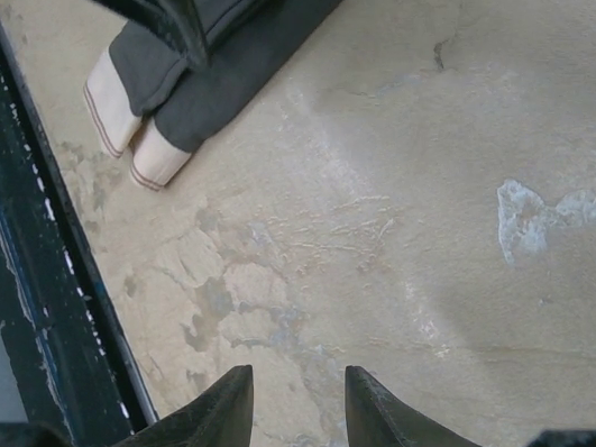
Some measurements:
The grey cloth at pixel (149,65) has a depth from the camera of two hundred sixty-eight millimetres.
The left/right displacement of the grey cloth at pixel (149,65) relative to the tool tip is eighty millimetres to the left.
